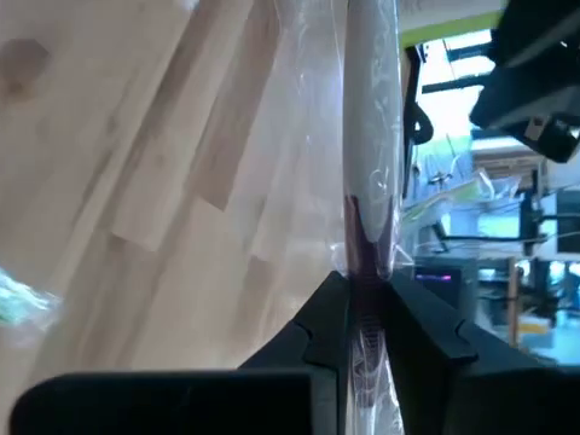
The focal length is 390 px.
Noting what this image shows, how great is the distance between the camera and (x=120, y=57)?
24.3cm

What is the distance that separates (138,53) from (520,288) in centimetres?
333.2

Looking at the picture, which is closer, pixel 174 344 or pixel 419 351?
pixel 419 351

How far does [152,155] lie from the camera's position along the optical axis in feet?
0.858

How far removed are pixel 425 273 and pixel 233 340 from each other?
2.886 m

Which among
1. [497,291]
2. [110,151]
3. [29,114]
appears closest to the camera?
[29,114]

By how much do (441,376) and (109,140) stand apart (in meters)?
0.231

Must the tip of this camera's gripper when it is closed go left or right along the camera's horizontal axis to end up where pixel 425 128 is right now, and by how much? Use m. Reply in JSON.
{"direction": "right", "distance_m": 0.220}

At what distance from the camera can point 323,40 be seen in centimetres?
44.2

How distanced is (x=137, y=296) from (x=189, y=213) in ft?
0.218

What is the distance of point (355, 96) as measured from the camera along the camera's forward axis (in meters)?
0.086

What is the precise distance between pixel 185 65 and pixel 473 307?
302.8 cm

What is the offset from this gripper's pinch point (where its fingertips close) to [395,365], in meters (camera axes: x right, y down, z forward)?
(0.000, 0.014, -0.024)

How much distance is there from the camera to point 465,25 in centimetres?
47.1

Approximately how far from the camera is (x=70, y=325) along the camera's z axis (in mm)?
219

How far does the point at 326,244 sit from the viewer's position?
44.5cm

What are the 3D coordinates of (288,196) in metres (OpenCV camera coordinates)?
(-0.001, -0.021, 0.384)

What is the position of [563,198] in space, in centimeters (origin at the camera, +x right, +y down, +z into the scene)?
(229.7, -15.8, 302.3)

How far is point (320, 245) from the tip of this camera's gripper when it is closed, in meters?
0.328

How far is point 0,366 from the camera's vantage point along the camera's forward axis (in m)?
0.195

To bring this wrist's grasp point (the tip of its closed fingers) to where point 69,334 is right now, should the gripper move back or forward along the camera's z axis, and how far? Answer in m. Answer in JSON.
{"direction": "forward", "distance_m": 0.112}

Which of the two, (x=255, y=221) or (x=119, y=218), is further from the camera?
(x=255, y=221)

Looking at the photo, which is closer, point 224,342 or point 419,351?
point 419,351

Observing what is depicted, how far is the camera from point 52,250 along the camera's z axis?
213mm

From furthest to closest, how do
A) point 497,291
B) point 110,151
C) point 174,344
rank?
1. point 497,291
2. point 174,344
3. point 110,151

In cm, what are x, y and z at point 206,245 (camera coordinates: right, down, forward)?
(-6.1, 2.1, 29.8)

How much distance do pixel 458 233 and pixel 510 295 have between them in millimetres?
987
